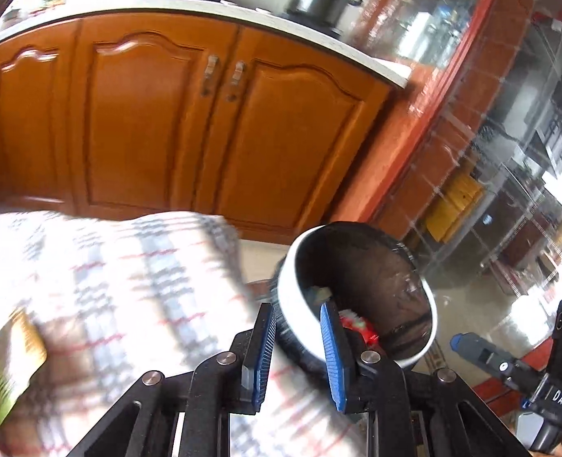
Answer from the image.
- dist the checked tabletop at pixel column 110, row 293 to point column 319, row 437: 8.3 inches
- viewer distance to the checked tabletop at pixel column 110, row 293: 7.3 inches
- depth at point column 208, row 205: 31.1 inches
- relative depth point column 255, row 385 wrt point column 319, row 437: -2.9 inches
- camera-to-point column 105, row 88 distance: 18.7 inches
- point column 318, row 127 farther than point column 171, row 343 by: 19.8 inches
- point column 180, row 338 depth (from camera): 7.2 inches
